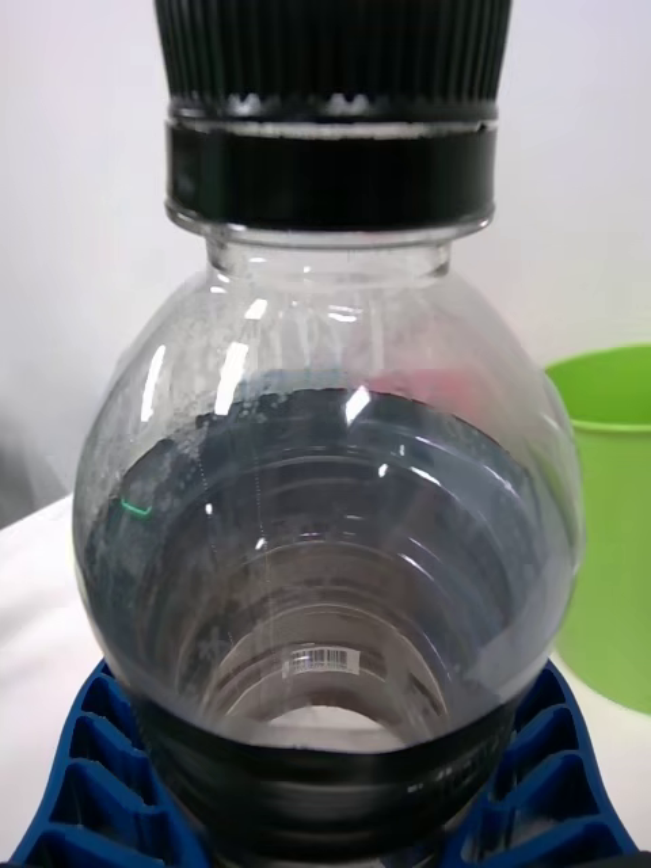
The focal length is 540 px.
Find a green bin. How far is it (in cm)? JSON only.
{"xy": [612, 516], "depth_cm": 32.6}
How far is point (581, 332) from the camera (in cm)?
45.8
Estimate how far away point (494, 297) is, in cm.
49.1
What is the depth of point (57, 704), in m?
0.498
